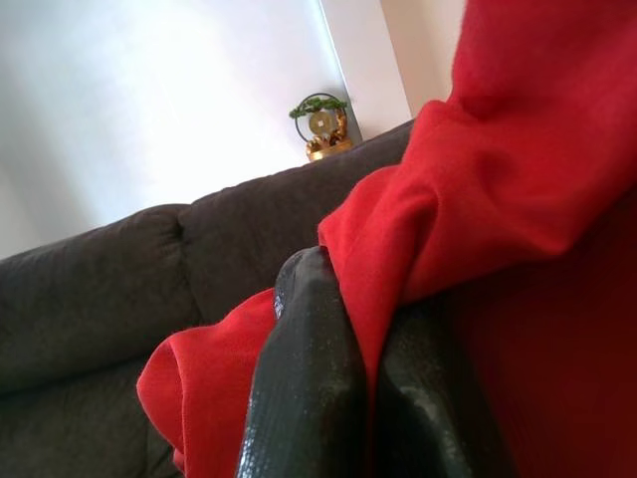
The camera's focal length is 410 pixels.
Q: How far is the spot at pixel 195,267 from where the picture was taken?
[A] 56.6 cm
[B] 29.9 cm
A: [A]
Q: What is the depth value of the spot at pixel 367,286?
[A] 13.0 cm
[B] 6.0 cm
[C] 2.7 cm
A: [B]
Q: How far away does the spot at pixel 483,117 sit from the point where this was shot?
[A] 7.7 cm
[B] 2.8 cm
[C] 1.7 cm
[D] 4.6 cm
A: [A]
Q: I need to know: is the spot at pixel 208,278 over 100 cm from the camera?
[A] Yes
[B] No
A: [B]
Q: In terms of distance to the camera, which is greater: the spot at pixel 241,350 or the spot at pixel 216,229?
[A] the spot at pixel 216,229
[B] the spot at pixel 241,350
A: [A]
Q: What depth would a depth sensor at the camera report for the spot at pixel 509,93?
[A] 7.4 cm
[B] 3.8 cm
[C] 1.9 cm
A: [A]
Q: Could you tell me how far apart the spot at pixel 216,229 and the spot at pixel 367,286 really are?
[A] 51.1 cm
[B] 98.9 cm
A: [A]
